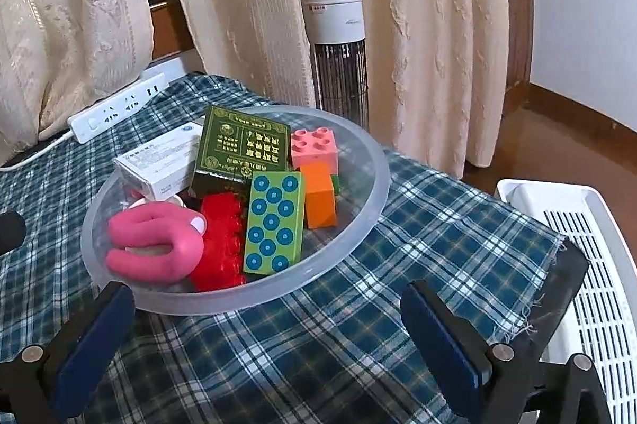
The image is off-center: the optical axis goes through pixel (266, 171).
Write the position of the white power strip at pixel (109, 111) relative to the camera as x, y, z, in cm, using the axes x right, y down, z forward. -25.8, -12.5, 47.2
